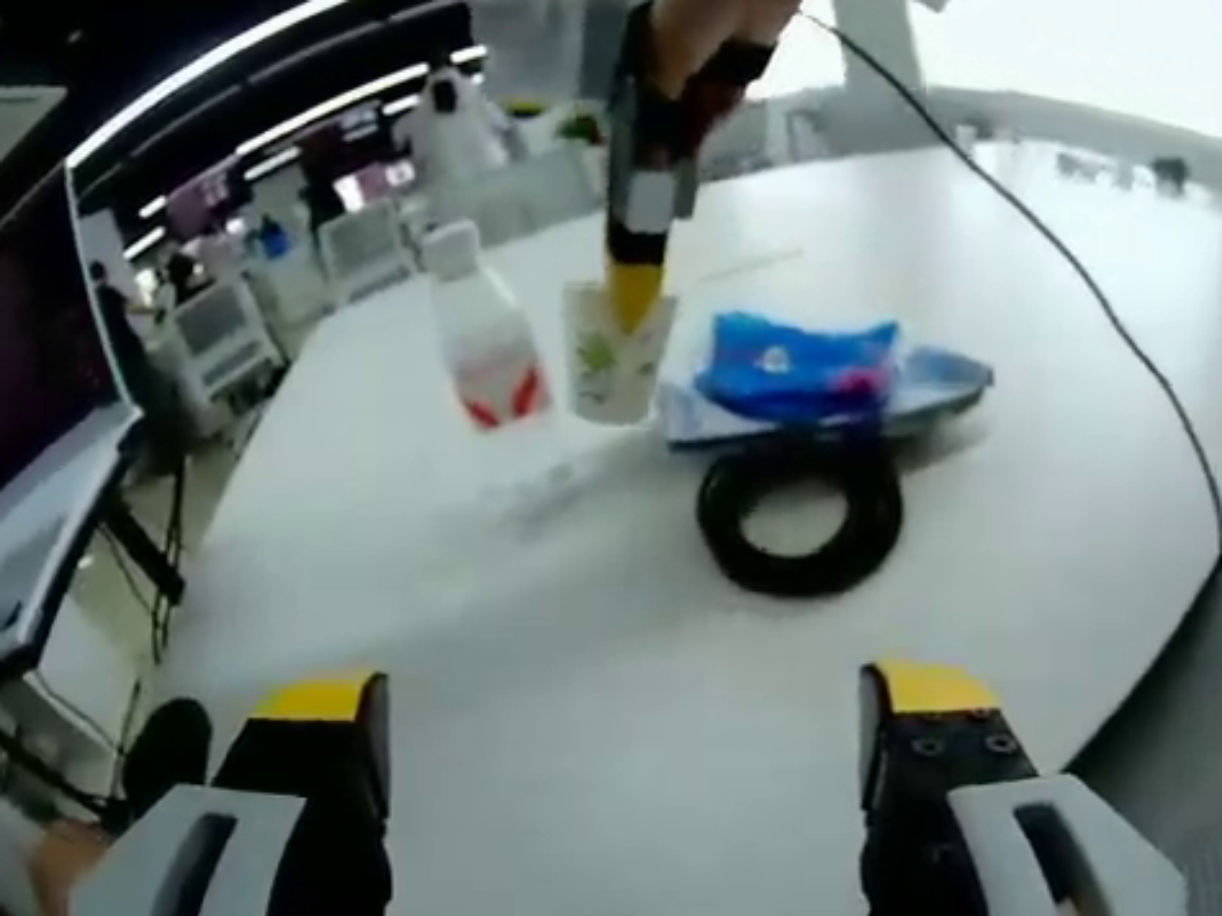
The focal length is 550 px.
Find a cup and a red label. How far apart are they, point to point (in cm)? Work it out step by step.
Cup: pixel (613, 343), depth ≈ 31.0 cm
Red label: pixel (492, 382), depth ≈ 29.6 cm
Gap across the image ≈ 7.1 cm
Depth gap = 31.0 − 29.6 = 1.4 cm
Straight-line distance = √(gap across the image² + depth gap²) = √(7.1² + 1.4²) = 7.2 cm
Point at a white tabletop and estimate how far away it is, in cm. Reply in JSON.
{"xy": [582, 762], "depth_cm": 20.0}
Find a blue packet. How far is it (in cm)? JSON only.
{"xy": [798, 364], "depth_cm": 34.7}
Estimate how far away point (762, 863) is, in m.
0.147
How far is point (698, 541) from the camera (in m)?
0.289
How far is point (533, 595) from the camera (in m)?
0.286
